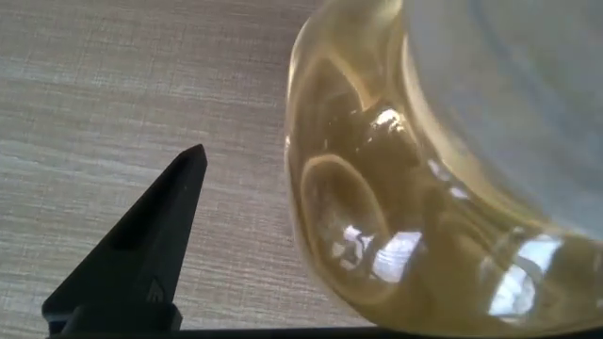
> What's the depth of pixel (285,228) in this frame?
170 mm.
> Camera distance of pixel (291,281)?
163 mm.
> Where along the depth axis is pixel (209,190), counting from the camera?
172 mm.
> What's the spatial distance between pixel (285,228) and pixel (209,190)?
48 mm.
